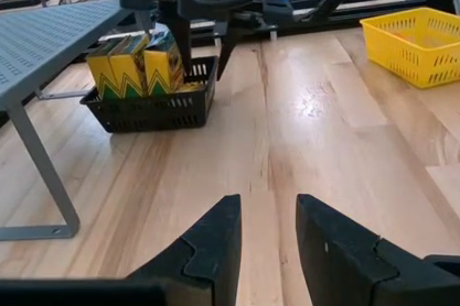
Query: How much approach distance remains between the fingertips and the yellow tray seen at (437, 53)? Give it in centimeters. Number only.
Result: 33.1
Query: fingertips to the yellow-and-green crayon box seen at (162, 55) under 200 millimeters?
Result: no
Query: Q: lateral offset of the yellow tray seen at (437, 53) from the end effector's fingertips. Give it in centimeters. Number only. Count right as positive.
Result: +22.1
